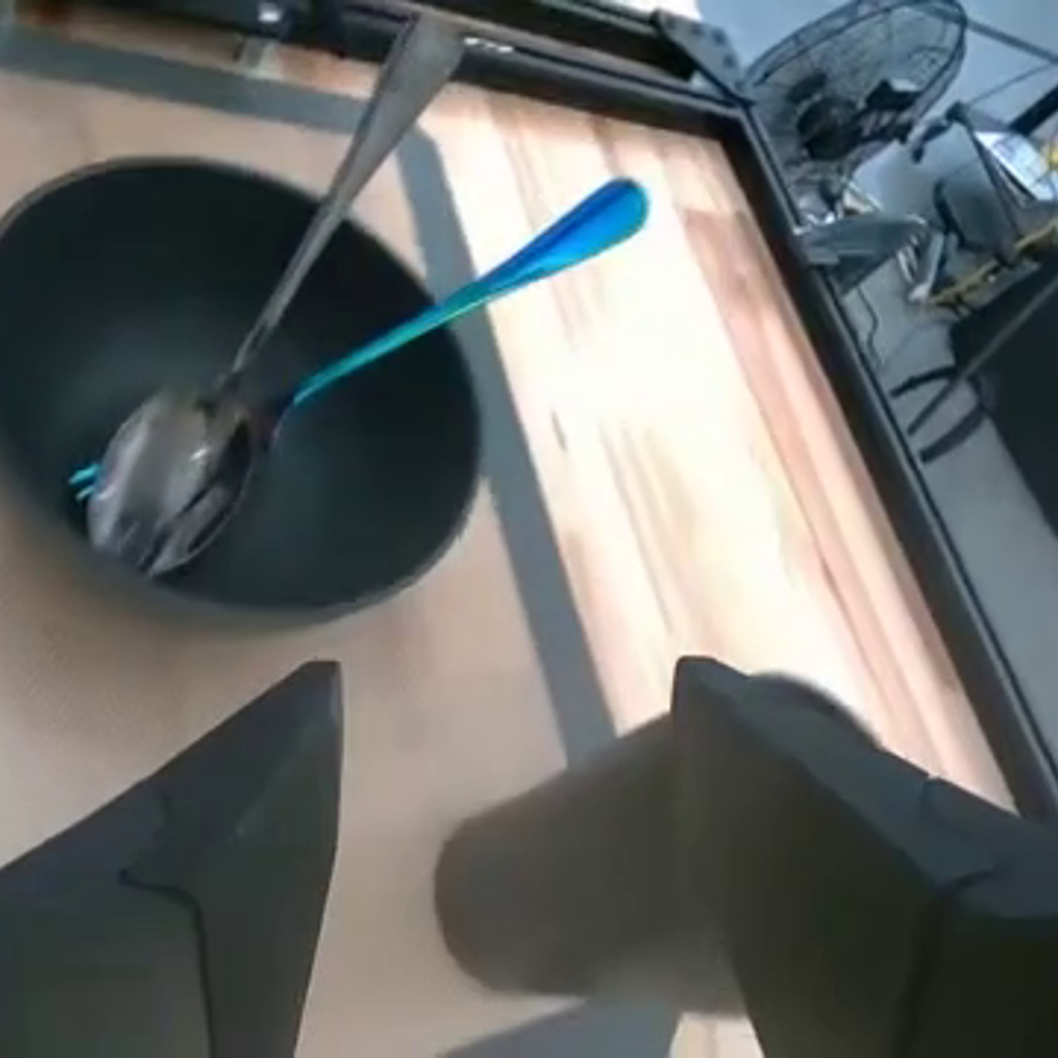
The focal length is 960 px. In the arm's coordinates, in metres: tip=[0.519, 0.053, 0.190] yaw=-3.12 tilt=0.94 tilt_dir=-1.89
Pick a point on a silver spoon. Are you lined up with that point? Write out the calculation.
Silver spoon: pixel (160, 465)
Going straight down, the gripper lands at: (169, 909)
Error right in the image ≈ -0.027 m
Error up in the image ≈ 0.117 m
Image right, in the arm's axes = (cos(yaw), sin(yaw)) = (cos(-3.12), sin(-3.12)) = (-1.000, -0.022)
Image up, in the arm's axes = (-sin(yaw), cos(yaw)) = (0.022, -1.000)
Move = error right × image right + error up × image up = -0.027 × (-1.000, -0.022) + 0.117 × (0.022, -1.000) = (0.030, -0.116) m
Goal = tip + move = (0.519, 0.053) + (0.030, -0.116) = (0.549, -0.063) m
Distance to move = √(0.030² + (-0.116)²) = 0.120 m
Lined up (within 0.02 m)? 0.120 ≥ 0.02, so no
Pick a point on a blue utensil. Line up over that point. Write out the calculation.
Blue utensil: pixel (486, 289)
Going straight down, the gripper lands at: (169, 909)
Error right in the image ≈ 0.058 m
Error up in the image ≈ 0.179 m
Image right, in the arm's axes = (cos(yaw), sin(yaw)) = (cos(-3.12), sin(-3.12)) = (-1.000, -0.022)
Image up, in the arm's axes = (-sin(yaw), cos(yaw)) = (0.022, -1.000)
Move = error right × image right + error up × image up = 0.058 × (-1.000, -0.022) + 0.179 × (0.022, -1.000) = (-0.054, -0.180) m
Goal = tip + move = (0.519, 0.053) + (-0.054, -0.180) = (0.465, -0.127) m
Distance to move = √((-0.054)² + (-0.180)²) = 0.188 m
Lined up already (within 0.02 m)? 0.188 ≥ 0.02, so no
